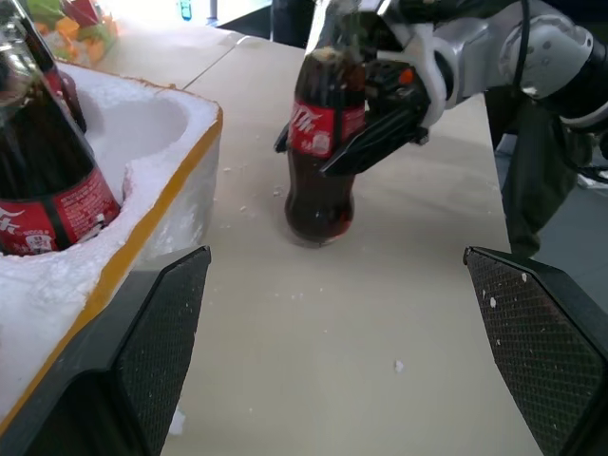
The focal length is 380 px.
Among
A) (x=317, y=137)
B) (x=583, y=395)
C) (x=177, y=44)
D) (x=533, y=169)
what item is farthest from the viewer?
(x=533, y=169)

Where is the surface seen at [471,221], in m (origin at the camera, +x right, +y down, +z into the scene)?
(0.163, -0.008, 0.363)

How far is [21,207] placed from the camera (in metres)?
0.156

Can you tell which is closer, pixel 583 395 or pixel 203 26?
pixel 583 395

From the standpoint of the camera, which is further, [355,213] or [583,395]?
[355,213]

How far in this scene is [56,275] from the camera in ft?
0.504

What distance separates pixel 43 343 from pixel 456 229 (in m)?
0.323

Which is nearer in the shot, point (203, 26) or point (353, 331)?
point (353, 331)

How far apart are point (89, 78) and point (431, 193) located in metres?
0.316

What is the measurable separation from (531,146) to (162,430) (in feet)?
3.549

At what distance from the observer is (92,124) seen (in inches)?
10.15

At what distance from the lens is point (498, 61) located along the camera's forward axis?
0.942 ft

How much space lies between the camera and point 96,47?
480 millimetres

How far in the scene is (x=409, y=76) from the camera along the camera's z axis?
0.255 m

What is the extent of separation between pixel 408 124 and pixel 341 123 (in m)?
0.049

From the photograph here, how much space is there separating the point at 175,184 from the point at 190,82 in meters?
0.335

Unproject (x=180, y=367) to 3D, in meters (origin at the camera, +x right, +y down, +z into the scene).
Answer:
(-0.026, 0.029, 0.080)

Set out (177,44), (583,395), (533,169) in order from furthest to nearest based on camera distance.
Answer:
(533,169), (177,44), (583,395)

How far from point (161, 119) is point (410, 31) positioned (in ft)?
0.588

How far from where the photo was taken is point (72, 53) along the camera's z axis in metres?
0.434

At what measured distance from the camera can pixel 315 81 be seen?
225 mm

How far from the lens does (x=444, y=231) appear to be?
34.6 cm

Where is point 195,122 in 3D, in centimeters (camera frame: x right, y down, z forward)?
(-6.9, -7.0, 24.2)
